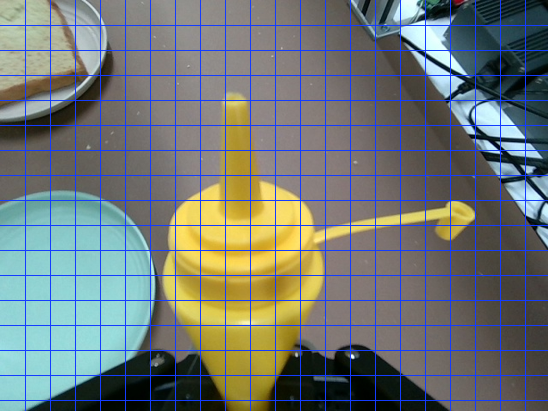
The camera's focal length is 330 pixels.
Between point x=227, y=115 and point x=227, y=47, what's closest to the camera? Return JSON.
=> {"estimate": "point x=227, y=115"}
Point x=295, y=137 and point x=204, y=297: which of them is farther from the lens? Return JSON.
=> {"estimate": "point x=295, y=137"}
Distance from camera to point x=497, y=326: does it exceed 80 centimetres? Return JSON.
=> {"estimate": false}
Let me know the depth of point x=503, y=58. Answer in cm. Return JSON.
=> {"estimate_cm": 39.4}
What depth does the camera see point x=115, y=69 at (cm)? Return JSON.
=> {"estimate_cm": 40.4}
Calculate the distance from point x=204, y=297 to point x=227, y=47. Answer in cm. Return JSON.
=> {"estimate_cm": 41.3}
